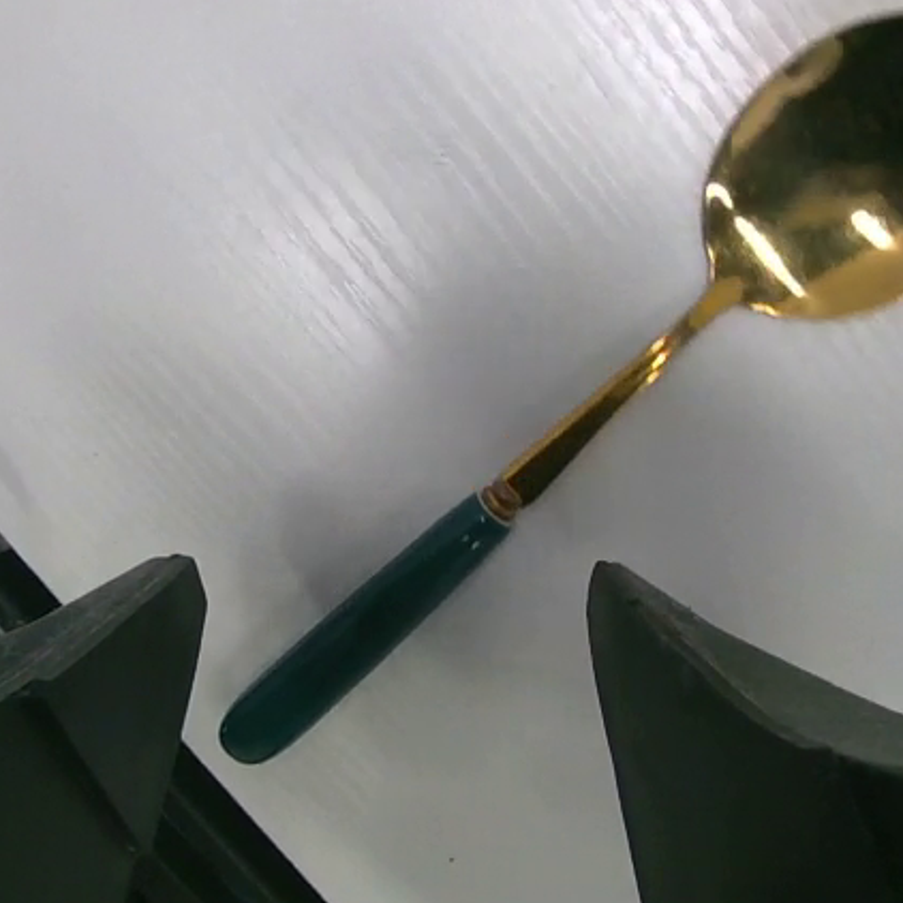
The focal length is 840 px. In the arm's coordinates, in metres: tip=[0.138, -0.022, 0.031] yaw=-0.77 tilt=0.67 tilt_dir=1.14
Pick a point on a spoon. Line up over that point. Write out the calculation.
Spoon: at (880, 152)
Spot straight below the gripper: (416, 540)
Error right in the image: about 0.073 m
Error up in the image: about 0.070 m
Image right, in the arm's axes = (cos(yaw), sin(yaw)) = (cos(-0.77), sin(-0.77)) = (0.718, -0.696)
Image up, in the arm's axes = (-sin(yaw), cos(yaw)) = (0.696, 0.718)
Move = error right * image right + error up * image up = 0.073 * (0.718, -0.696) + 0.070 * (0.696, 0.718) = (0.101, -0.001) m
Target = tip + move = (0.138, -0.022) + (0.101, -0.001) = (0.239, -0.023) m
Distance to move = sqrt(0.101^2 + (-0.001)^2) = 0.101 m
Lined up already (within 0.02 m)? 0.101 >= 0.02, so no
